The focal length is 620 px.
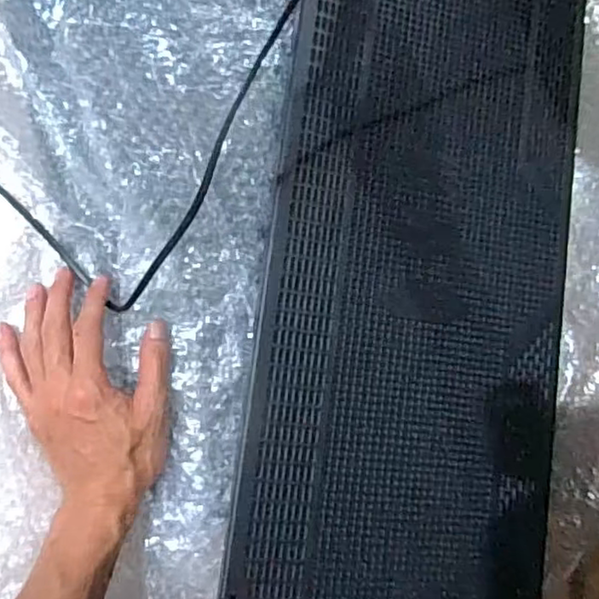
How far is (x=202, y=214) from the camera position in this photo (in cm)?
44.1

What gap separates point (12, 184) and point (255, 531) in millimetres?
288

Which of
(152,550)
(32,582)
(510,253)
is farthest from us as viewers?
(510,253)

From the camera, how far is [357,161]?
44.0 centimetres

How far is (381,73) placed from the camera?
44.9cm

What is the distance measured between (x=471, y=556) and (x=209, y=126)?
0.359 m

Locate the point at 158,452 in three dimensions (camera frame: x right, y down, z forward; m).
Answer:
(-0.093, 0.101, 0.413)

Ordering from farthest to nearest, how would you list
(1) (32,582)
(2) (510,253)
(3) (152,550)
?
(2) (510,253)
(3) (152,550)
(1) (32,582)

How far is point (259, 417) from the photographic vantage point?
0.408 metres

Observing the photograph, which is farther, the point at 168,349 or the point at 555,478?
the point at 555,478

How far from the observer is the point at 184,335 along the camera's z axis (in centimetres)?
43.1

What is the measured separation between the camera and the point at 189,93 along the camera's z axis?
44.4 cm

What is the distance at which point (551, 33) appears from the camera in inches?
19.15

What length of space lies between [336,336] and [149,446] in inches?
5.69

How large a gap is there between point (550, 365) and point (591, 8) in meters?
0.312

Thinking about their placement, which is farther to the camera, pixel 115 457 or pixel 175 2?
pixel 175 2

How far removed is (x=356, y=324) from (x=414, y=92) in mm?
179

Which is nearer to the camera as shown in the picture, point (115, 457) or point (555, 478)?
point (115, 457)

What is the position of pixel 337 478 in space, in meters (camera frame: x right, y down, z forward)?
(0.027, 0.122, 0.422)

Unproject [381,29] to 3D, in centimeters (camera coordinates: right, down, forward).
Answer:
(6.1, -19.9, 45.2)

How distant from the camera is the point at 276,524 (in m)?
0.406

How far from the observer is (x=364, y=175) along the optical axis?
0.442 meters

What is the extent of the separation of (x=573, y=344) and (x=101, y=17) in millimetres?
430
